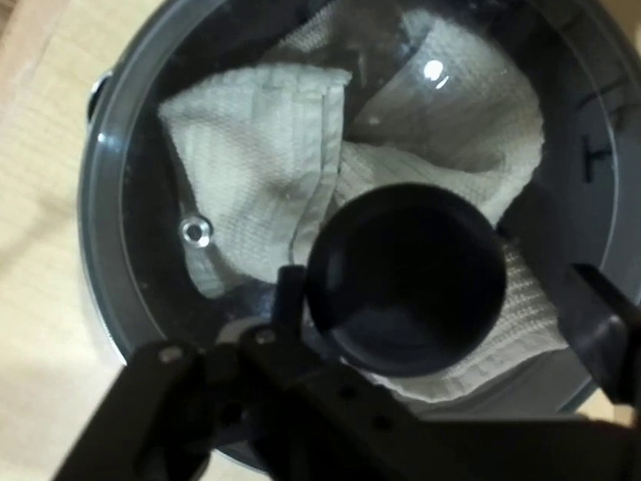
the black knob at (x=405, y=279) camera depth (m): 0.15
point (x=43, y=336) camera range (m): 0.31
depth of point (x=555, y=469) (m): 0.08
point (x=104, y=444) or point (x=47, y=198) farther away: point (x=47, y=198)
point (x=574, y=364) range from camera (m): 0.23
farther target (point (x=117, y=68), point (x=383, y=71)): point (x=383, y=71)
